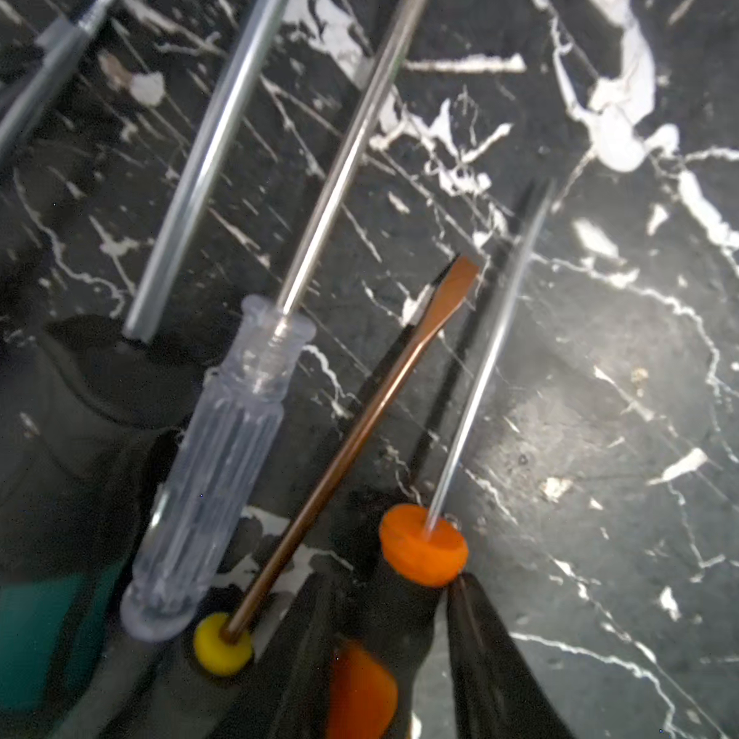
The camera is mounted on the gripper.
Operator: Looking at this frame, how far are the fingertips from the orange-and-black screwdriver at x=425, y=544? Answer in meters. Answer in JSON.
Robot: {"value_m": 0.017}
